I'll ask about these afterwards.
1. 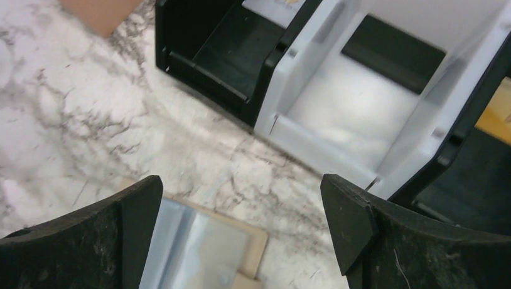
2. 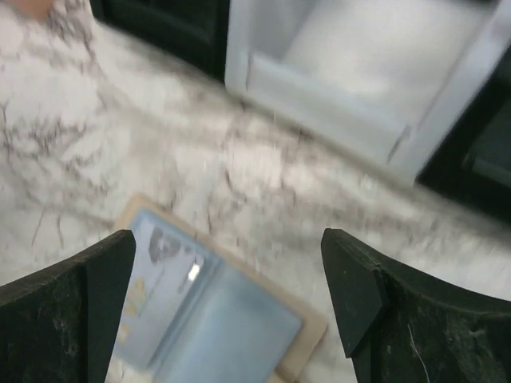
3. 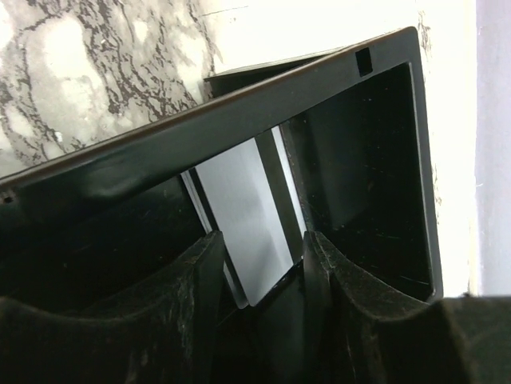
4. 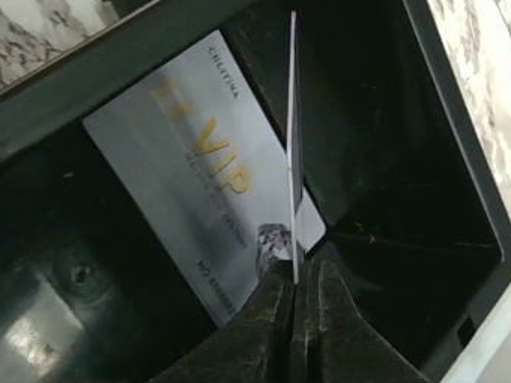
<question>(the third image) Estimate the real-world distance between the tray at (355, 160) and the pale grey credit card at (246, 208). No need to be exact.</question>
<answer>About 56 mm.</answer>
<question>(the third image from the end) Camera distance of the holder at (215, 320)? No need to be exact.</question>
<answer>I'd say 216 mm.</answer>
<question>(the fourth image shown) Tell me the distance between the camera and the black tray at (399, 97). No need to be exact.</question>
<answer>175 mm, roughly.</answer>
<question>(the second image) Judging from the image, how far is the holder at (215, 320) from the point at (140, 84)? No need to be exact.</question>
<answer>Somewhere around 184 mm.</answer>
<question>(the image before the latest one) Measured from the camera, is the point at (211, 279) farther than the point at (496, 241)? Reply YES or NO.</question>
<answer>NO.</answer>
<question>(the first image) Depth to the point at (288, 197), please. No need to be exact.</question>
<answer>I'd say 255 mm.</answer>
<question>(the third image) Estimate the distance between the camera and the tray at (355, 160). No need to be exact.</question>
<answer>Around 149 mm.</answer>
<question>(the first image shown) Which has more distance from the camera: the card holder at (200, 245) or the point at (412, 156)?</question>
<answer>The card holder at (200, 245) is further away.</answer>
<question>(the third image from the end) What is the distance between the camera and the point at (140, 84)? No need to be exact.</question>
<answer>The point at (140, 84) sits about 267 mm away.</answer>
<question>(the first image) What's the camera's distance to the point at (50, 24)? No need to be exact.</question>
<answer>The depth is 343 mm.</answer>
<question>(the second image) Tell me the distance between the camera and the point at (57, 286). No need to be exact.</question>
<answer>Depth: 84 mm.</answer>
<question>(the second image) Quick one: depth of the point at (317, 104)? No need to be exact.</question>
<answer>The depth is 187 mm.</answer>
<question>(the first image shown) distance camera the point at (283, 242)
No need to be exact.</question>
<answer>Roughly 247 mm.</answer>
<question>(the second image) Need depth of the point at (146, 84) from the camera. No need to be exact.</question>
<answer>It's 265 mm away.</answer>
